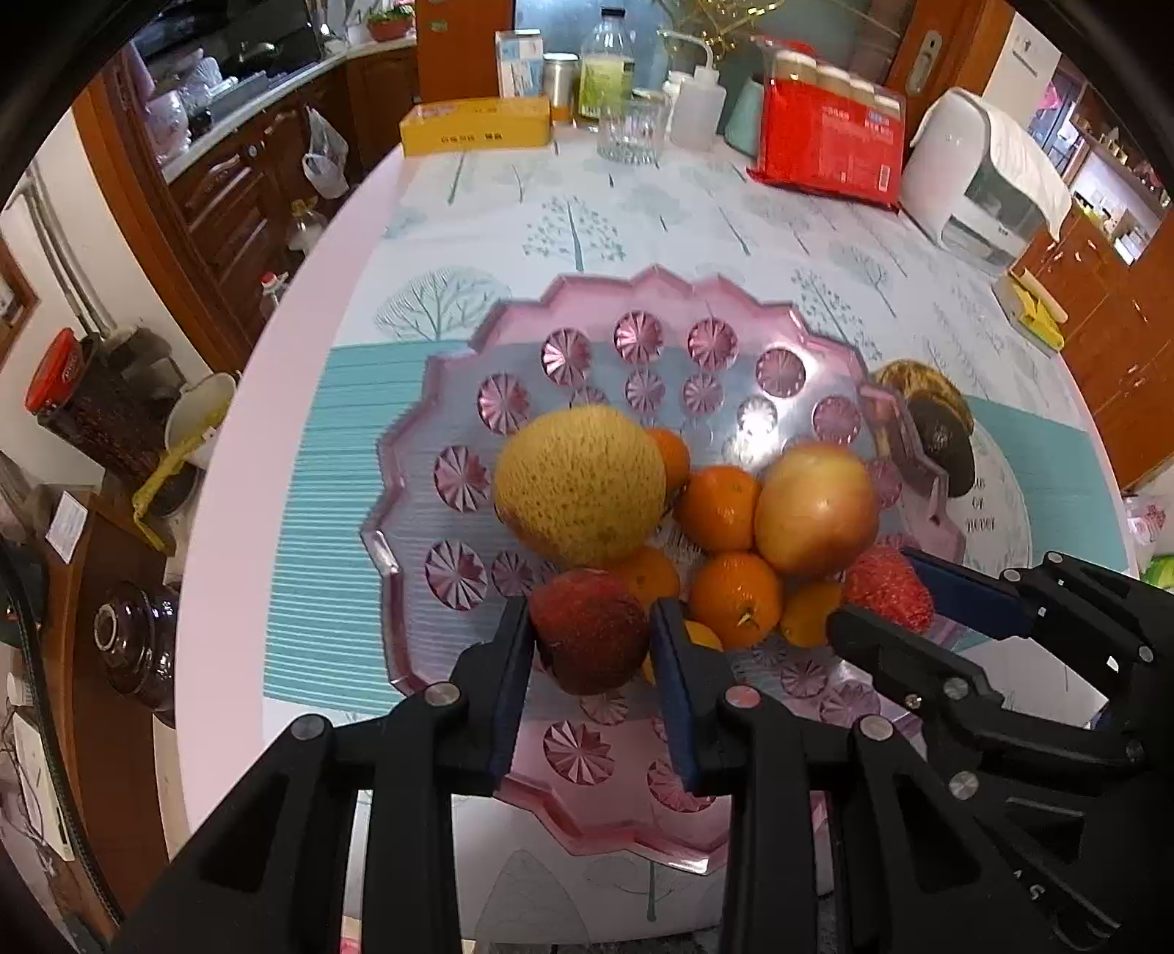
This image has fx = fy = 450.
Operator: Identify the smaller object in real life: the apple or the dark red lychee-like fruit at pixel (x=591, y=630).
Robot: The dark red lychee-like fruit
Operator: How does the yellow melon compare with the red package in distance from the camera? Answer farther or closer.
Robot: Closer
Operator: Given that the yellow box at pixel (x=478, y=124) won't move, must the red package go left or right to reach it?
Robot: Left
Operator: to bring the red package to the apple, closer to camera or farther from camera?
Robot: Closer
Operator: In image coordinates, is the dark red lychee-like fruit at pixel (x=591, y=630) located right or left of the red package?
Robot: Left
